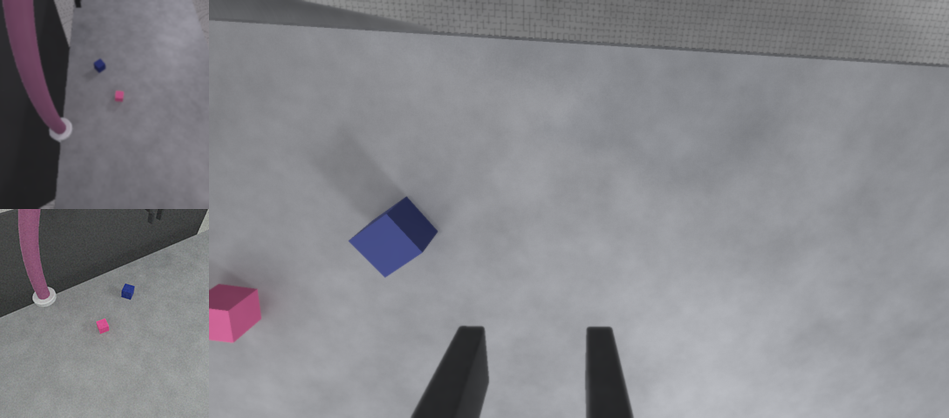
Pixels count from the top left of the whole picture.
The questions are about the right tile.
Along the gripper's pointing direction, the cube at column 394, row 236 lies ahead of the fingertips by 18.6 cm.
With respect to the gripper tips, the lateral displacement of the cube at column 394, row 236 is 12.7 cm to the left.
